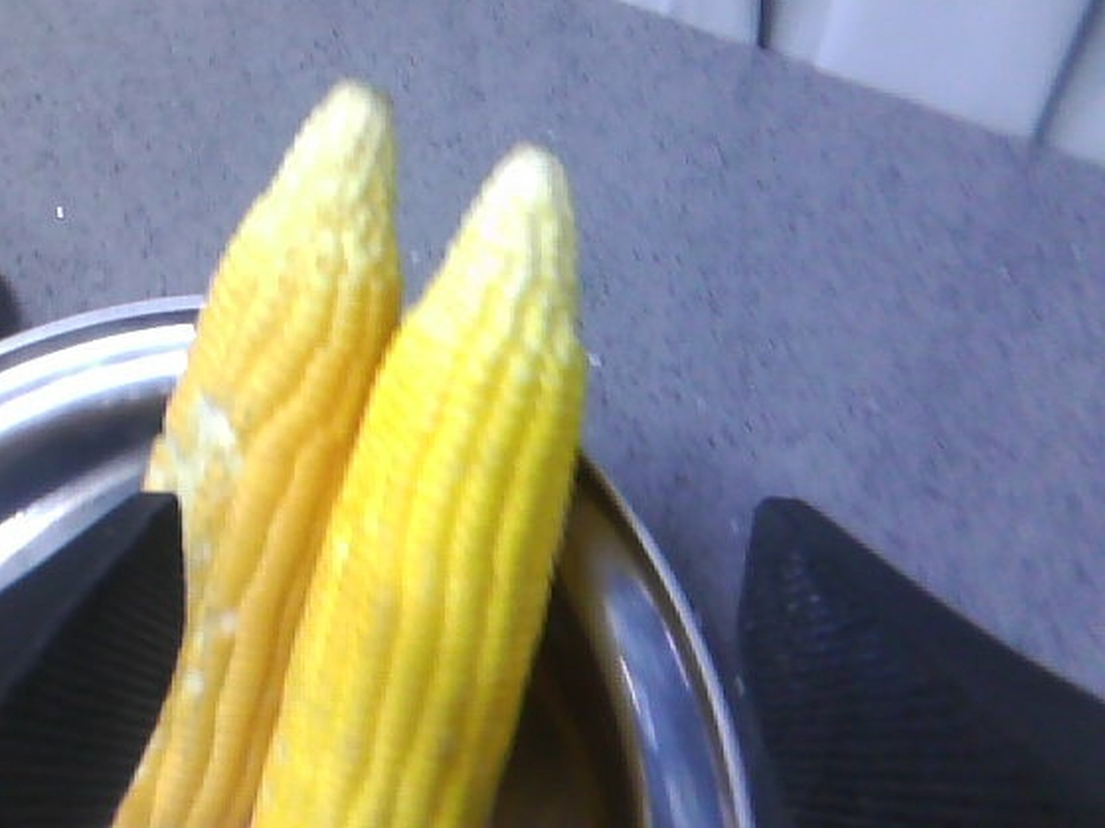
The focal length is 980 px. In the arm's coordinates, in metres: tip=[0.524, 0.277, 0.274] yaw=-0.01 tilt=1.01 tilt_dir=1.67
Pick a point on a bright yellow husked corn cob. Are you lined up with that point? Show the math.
Bright yellow husked corn cob: at (425, 601)
Where the gripper would land if lowered straight down: (559, 796)
Gap right in the picture ≈ -0.018 m
Gap up in the picture ≈ 0.020 m
Picture right, in the arm's axes = (cos(yaw), sin(yaw)) = (cos(-0.01), sin(-0.01)) = (1.000, -0.010)
Picture up, in the arm's axes = (-sin(yaw), cos(yaw)) = (0.010, 1.000)
Move = gap right × picture right + gap up × picture up = -0.018 × (1.000, -0.010) + 0.020 × (0.010, 1.000) = (-0.018, 0.020) m
Goal = tip + move = (0.524, 0.277) + (-0.018, 0.020) = (0.506, 0.297) m
Distance to move = √((-0.018)² + 0.020²) = 0.027 m
Lined up (within 0.02 m)? 0.027 ≥ 0.02, so no
